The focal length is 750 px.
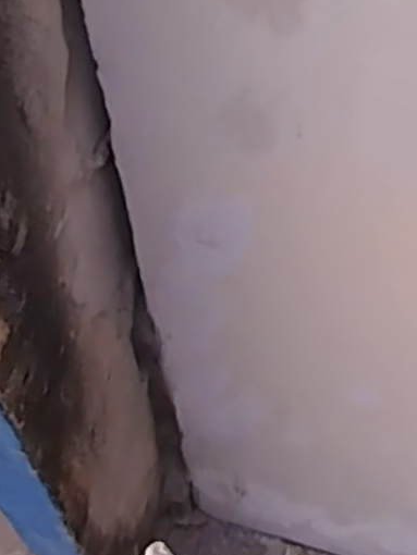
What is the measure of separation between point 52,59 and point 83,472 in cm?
50.6

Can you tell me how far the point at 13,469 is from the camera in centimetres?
75.8

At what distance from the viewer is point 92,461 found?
93.5 cm

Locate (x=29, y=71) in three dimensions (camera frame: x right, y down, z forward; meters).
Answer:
(-0.132, -0.153, 0.596)

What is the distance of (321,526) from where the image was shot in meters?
1.330

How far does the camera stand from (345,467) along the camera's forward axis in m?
1.156

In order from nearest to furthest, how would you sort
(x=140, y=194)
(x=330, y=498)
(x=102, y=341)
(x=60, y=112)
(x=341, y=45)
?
1. (x=341, y=45)
2. (x=60, y=112)
3. (x=140, y=194)
4. (x=102, y=341)
5. (x=330, y=498)

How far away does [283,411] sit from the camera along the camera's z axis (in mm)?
1070

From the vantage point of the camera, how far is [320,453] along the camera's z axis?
1138mm

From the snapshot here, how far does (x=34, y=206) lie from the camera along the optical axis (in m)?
0.649

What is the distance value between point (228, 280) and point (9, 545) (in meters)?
0.889

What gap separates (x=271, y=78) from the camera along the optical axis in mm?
600

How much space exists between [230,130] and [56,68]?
0.479 feet

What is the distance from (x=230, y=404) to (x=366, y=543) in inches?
18.42

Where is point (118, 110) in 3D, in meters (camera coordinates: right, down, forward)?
(-0.078, -0.145, 0.686)

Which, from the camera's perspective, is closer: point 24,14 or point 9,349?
point 24,14

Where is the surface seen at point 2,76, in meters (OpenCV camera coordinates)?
(-0.142, -0.139, 0.558)

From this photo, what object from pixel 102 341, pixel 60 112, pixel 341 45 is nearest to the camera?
pixel 341 45

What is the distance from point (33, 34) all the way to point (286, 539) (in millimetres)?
1102

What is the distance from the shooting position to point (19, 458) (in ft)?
2.425

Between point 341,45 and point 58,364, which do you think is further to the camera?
point 58,364

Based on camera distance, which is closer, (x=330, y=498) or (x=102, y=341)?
(x=102, y=341)

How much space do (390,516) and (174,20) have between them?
931 millimetres
